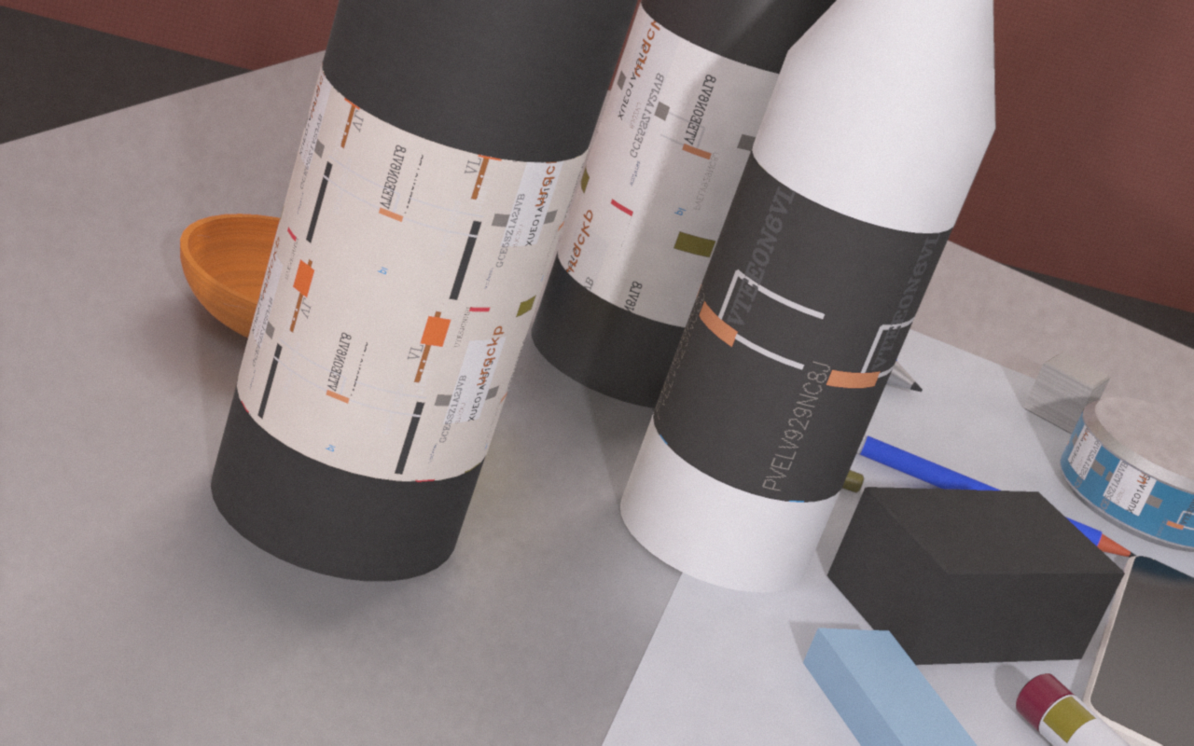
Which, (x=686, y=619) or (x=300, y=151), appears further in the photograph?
(x=686, y=619)

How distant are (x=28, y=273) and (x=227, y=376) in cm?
9.4

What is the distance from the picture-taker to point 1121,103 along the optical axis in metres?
4.05

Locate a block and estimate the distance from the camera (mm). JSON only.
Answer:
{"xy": [1065, 391], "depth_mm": 954}

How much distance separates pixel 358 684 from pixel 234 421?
0.11 metres

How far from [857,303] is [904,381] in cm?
26.4

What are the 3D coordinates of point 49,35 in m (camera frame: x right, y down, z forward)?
(-1.008, -0.621, 3.612)

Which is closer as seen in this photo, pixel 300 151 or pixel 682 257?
pixel 300 151

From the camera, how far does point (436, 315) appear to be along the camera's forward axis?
607 mm

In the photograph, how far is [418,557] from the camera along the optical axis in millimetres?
657

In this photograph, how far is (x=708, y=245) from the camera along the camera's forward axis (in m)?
0.80

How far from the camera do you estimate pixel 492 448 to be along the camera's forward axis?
2.491 ft

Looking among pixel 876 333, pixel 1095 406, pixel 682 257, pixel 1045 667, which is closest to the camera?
pixel 876 333

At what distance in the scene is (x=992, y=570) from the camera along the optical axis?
704 millimetres

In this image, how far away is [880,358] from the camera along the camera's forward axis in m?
0.69

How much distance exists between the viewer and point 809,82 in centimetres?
65.5

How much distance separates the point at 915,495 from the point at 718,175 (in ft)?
0.50

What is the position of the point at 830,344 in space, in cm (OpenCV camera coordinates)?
(8.1, -1.0, 67.7)
